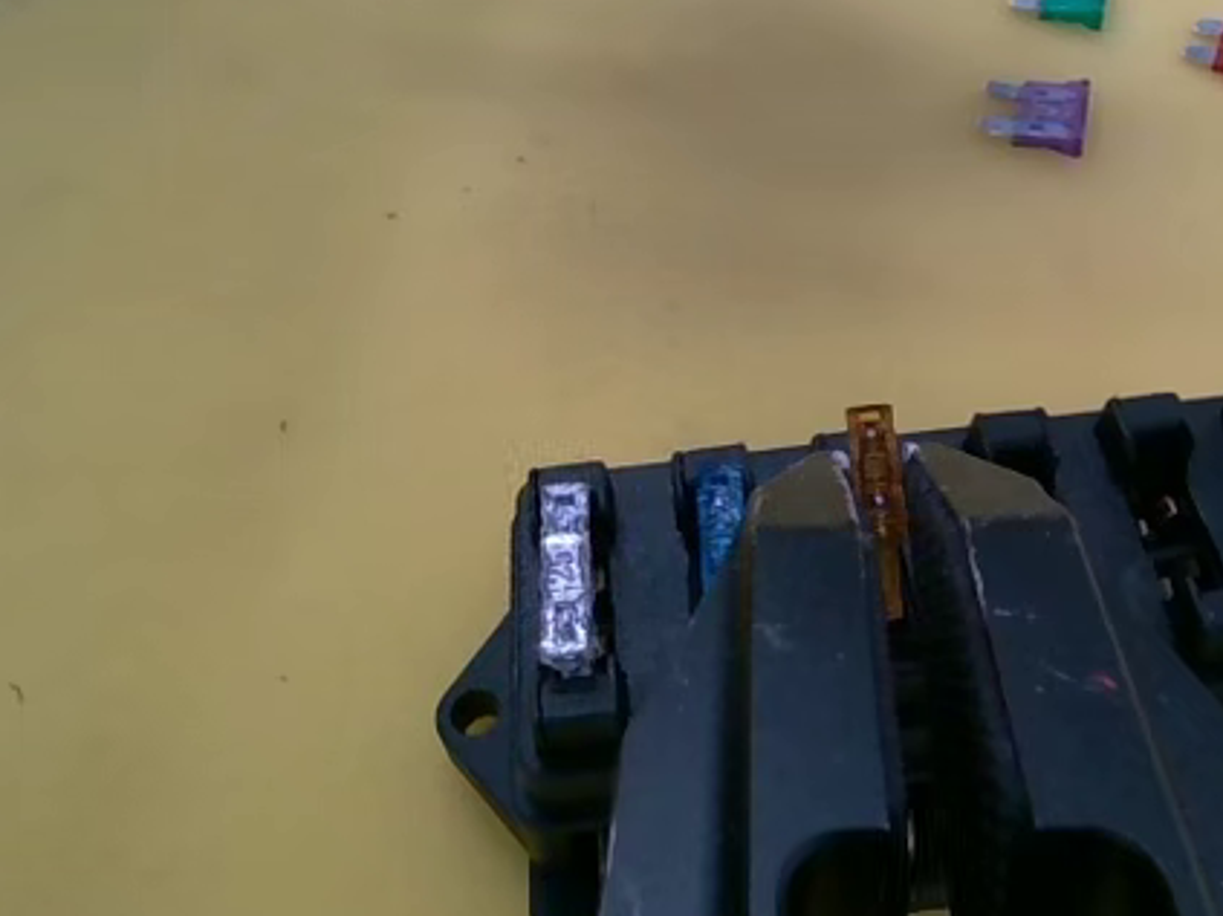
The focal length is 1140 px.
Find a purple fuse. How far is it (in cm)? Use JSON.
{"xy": [1048, 117], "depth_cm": 20.2}
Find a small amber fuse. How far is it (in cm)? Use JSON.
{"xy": [868, 423], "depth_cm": 12.1}
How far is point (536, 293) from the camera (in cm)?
17.8
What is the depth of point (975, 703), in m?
0.067
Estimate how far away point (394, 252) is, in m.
0.181
